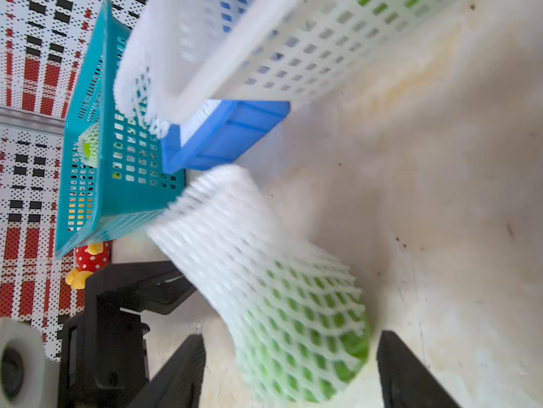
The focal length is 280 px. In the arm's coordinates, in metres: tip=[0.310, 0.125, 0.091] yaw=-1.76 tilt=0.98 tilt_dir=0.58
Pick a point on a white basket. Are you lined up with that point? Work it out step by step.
White basket: at (333, 5)
Going straight down, the gripper lands at: (401, 314)
Gap right in the picture: about 0.013 m (as if seen from straight overhead; perspective puts the point's pixel left of the landing spot)
Gap up in the picture: about 0.128 m
Picture right, in the arm's axes = (cos(yaw), sin(yaw)) = (cos(-1.76), sin(-1.76)) = (-0.188, -0.982)
Picture up, in the arm's axes = (-sin(yaw), cos(yaw)) = (0.982, -0.188)
Move = gap right * picture right + gap up * picture up = 0.013 * (-0.188, -0.982) + 0.128 * (0.982, -0.188) = (0.123, -0.037) m
Goal = tip + move = (0.310, 0.125) + (0.123, -0.037) = (0.433, 0.088) m
Length of the move = sqrt(0.123^2 + (-0.037)^2) = 0.128 m
Lined up (within 0.02 m)? 0.128 >= 0.02, so no
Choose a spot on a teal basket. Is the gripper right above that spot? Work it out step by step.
Teal basket: at (111, 197)
Going straight down, the gripper lands at: (401, 314)
Gap right in the picture: about -0.259 m
Gap up in the picture: about 0.082 m
Picture right, in the arm's axes = (cos(yaw), sin(yaw)) = (cos(-1.76), sin(-1.76)) = (-0.188, -0.982)
Picture up, in the arm's axes = (-sin(yaw), cos(yaw)) = (0.982, -0.188)
Move = gap right * picture right + gap up * picture up = -0.259 * (-0.188, -0.982) + 0.082 * (0.982, -0.188) = (0.129, 0.239) m
Goal = tip + move = (0.310, 0.125) + (0.129, 0.239) = (0.439, 0.364) m
Length of the move = sqrt(0.129^2 + 0.239^2) = 0.272 m
Lined up (within 0.02 m)? 0.272 >= 0.02, so no
